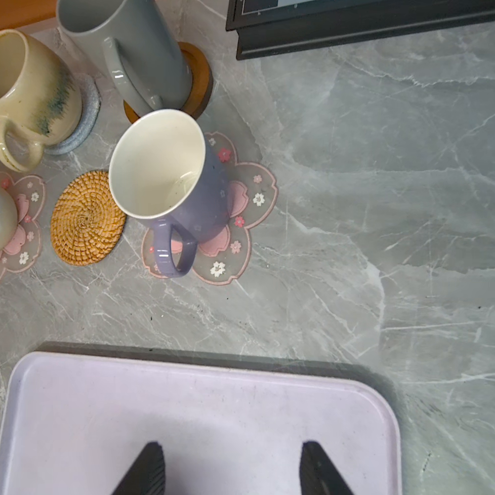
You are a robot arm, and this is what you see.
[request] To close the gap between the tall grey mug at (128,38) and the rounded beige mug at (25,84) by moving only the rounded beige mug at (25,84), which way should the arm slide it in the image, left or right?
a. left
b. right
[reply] b
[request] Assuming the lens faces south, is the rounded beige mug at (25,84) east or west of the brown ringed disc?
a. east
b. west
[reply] a
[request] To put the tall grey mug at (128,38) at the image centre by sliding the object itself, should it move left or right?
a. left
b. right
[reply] b
